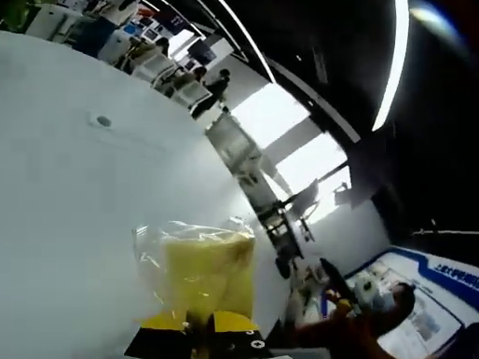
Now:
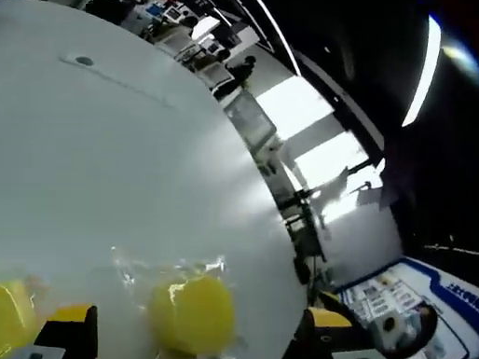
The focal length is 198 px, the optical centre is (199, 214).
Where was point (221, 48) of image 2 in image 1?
[197, 64]
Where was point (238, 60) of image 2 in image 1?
[213, 73]
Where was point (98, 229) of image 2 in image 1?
[149, 245]
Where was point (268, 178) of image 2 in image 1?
[251, 189]
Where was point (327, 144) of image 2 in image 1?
[306, 147]
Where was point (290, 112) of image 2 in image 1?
[267, 120]
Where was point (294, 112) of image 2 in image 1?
[271, 119]
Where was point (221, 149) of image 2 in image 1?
[207, 178]
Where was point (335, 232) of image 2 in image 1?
[318, 232]
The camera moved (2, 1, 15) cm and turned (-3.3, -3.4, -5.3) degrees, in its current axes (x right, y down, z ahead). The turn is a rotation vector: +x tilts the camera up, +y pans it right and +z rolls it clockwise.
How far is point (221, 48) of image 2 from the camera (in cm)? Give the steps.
Match in image 1: (197, 64)
Lens distortion: too large to triangulate
Depth by eye: about 218.8 cm
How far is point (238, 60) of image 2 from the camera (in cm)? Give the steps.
Match in image 1: (213, 73)
Lens distortion: too large to triangulate
Depth by eye: about 337.8 cm
